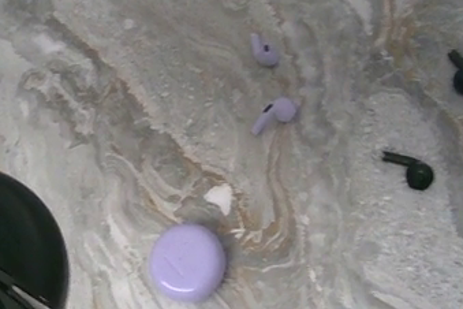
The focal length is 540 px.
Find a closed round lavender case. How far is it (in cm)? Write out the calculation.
Location: (187, 260)
Opposite edges: (160, 235), (215, 290)
Size in pixels = √((215 − 160)² + (290 − 235)²) = 78 px
True size ≈ 4.9 cm
Depth = focal length × true size / size in pixels = 540 × 4.9 / 78 = 33.9 cm
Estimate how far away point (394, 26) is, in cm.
35.4
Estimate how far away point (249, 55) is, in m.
0.392
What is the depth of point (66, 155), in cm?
42.5
